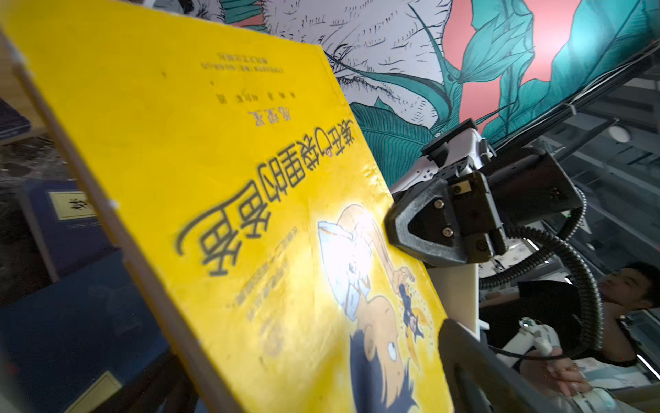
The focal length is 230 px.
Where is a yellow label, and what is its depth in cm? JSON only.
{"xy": [72, 207], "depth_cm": 23.8}
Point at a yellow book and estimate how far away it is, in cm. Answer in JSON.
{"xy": [205, 129], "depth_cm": 7.3}
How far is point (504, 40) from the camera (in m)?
0.606
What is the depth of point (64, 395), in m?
0.157
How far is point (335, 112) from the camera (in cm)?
15.0
